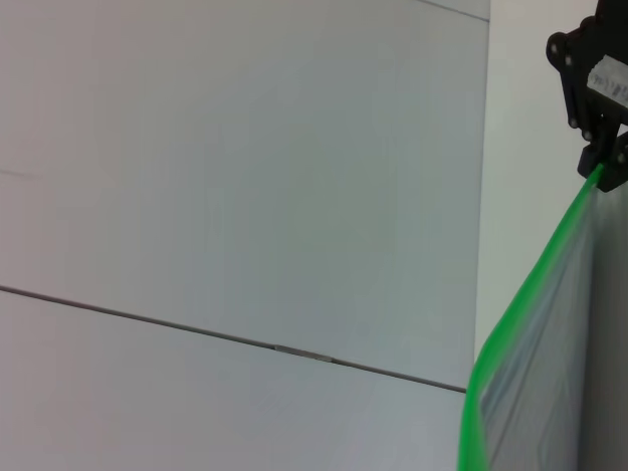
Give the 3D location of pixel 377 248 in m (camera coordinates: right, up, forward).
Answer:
(0.052, -0.011, 0.506)

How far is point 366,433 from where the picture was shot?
0.453 m

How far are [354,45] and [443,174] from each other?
149mm

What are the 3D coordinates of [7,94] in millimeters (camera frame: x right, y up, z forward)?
(-241, 111, 483)

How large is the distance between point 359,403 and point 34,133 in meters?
0.324

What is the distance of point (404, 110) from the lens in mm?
563

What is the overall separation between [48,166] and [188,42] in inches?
6.45

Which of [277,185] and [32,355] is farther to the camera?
[277,185]

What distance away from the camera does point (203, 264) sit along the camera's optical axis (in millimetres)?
467

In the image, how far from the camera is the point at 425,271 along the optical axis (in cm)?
50.8

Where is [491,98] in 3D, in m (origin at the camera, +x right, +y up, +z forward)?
(0.166, 0.128, 0.580)

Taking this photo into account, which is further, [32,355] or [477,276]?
[477,276]

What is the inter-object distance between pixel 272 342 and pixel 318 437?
0.246 feet

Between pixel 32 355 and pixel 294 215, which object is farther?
pixel 294 215

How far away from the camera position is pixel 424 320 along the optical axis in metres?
0.492

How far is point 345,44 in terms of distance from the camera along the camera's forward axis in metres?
0.576

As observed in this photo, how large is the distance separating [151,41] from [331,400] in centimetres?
33.6

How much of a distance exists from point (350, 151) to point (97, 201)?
0.697ft

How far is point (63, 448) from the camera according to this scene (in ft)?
1.310

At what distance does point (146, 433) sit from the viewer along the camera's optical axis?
1.364 ft

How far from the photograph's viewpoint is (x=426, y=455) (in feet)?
1.503
